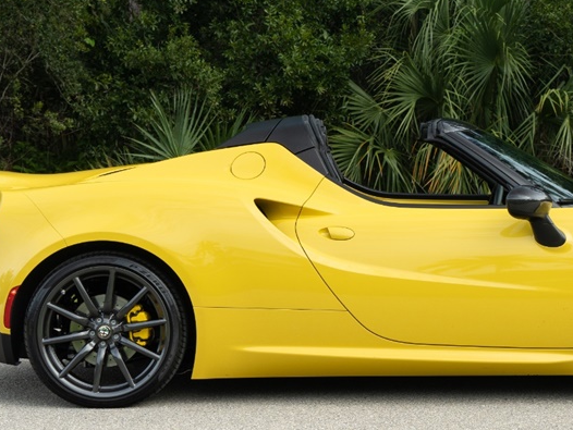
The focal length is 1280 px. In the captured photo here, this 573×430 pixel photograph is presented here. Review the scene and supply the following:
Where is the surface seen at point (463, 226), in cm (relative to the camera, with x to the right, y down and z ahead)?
(80, 5, 575)

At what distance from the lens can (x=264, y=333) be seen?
581 cm

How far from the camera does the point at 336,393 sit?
6.24 meters

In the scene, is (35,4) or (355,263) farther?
(35,4)

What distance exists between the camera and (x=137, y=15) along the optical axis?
57.4 ft

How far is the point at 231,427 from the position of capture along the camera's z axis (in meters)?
5.51

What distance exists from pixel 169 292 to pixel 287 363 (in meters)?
0.62

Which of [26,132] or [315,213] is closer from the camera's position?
[315,213]

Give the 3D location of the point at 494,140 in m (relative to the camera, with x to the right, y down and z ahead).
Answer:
(1.02, -0.36, 6.21)

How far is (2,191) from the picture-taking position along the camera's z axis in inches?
241

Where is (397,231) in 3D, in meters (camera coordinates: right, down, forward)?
(0.50, 0.07, 5.77)

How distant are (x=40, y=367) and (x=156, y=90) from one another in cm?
1168

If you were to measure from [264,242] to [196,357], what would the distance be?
0.61 meters

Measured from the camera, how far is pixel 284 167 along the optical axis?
19.7 ft

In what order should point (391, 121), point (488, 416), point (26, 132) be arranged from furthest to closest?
point (26, 132) > point (391, 121) > point (488, 416)

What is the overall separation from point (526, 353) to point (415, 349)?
504 millimetres

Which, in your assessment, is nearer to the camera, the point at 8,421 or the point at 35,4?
the point at 8,421

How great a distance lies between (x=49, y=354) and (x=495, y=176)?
221cm

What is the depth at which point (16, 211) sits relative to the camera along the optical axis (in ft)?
19.7

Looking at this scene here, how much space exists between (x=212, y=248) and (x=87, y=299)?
0.61 meters

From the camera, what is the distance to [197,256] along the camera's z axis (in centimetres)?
582

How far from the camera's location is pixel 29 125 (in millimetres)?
19152

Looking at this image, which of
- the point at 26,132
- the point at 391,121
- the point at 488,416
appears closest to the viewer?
the point at 488,416
